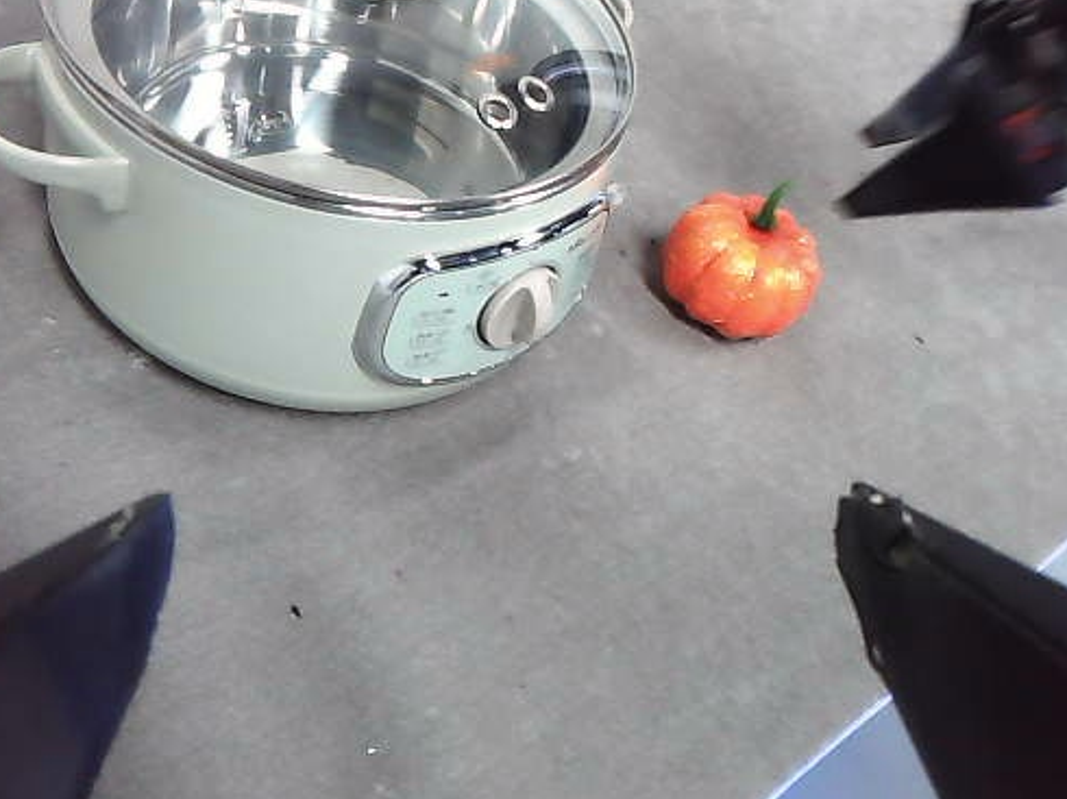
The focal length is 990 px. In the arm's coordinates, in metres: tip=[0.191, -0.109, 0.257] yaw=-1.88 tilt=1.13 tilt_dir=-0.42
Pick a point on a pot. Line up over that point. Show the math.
Pot: at (299, 266)
Spot straight below the gripper: below the image
Gap right in the image ~ -0.044 m
Gap up in the image ~ 0.181 m
Image right, in the arm's axes = (cos(yaw), sin(yaw)) = (cos(-1.88), sin(-1.88)) = (-0.304, -0.953)
Image up, in the arm's axes = (-sin(yaw), cos(yaw)) = (0.953, -0.304)
Move = gap right * image right + gap up * image up = -0.044 * (-0.304, -0.953) + 0.181 * (0.953, -0.304) = (0.186, -0.013) m
Goal = tip + move = (0.191, -0.109) + (0.186, -0.013) = (0.377, -0.122) m
Distance to move = sqrt(0.186**2 + (-0.013)**2) = 0.186 m
Lined up already (within 0.02 m)? 0.186 >= 0.02, so no
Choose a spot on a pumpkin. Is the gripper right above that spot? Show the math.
Pumpkin: at (741, 266)
Spot straight below the gripper: below the image
Gap right in the image ~ 0.167 m
Gap up in the image ~ 0.294 m
Image right, in the arm's axes = (cos(yaw), sin(yaw)) = (cos(-1.88), sin(-1.88)) = (-0.304, -0.953)
Image up, in the arm's axes = (-sin(yaw), cos(yaw)) = (0.953, -0.304)
Move = gap right * image right + gap up * image up = 0.167 * (-0.304, -0.953) + 0.294 * (0.953, -0.304) = (0.229, -0.249) m
Goal = tip + move = (0.191, -0.109) + (0.229, -0.249) = (0.420, -0.358) m
Distance to move = sqrt(0.229**2 + (-0.249)**2) = 0.338 m
Lined up (within 0.02 m)? 0.338 >= 0.02, so no
